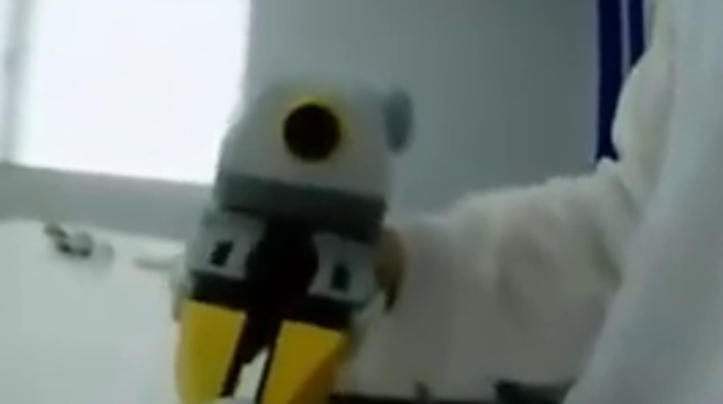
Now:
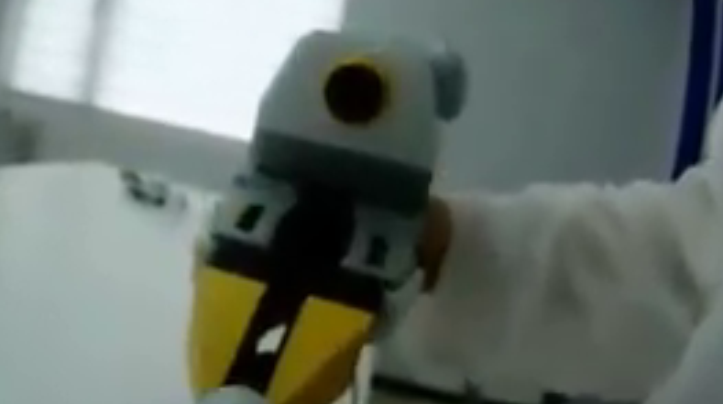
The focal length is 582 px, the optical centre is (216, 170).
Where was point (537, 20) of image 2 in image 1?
[441, 25]
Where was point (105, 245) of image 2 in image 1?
[38, 305]
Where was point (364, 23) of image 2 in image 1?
[278, 56]
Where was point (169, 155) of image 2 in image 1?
[88, 204]
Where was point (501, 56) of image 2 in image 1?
[410, 64]
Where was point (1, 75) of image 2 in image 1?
out of view
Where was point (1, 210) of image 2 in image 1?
out of view
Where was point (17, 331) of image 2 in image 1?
out of view
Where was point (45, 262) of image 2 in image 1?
out of view
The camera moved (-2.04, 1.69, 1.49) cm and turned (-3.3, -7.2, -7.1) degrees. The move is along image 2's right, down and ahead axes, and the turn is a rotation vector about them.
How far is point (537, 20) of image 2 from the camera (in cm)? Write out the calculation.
Match in image 1: (441, 25)
Lens distortion: too large to triangulate
Depth by eye ~ 209.5 cm
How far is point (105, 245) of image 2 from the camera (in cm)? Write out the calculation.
Match in image 1: (38, 305)
Lens distortion: too large to triangulate
Depth by eye ~ 115.2 cm
